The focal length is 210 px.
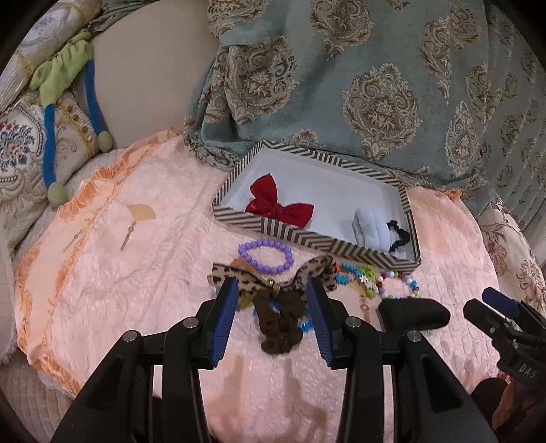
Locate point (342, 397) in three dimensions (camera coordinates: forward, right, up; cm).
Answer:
(15.8, 7.2, -17.7)

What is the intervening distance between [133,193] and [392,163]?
0.581m

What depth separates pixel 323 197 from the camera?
37.5 cm

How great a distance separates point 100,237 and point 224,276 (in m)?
0.248

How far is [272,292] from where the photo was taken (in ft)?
0.695

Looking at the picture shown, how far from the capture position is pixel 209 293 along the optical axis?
230mm

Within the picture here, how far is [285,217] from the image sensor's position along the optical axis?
1.025 feet

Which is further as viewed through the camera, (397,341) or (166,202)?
(166,202)

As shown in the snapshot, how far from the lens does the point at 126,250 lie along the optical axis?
0.856ft

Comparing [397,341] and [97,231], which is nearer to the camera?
[397,341]

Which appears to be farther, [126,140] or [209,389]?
[126,140]

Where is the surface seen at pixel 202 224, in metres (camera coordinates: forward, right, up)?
(0.294, -0.103, 0.006)

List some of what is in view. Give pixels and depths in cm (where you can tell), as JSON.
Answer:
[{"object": "leopard-print bow", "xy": [316, 272]}, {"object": "purple bead bracelet", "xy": [266, 257]}, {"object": "gold fan earring", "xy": [142, 213], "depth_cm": 31.4}]

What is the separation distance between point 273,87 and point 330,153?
20.3 centimetres

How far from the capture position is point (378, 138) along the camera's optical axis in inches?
16.62

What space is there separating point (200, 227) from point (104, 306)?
0.180 metres

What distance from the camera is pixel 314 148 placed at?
1.443ft

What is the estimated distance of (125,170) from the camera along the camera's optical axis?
389mm
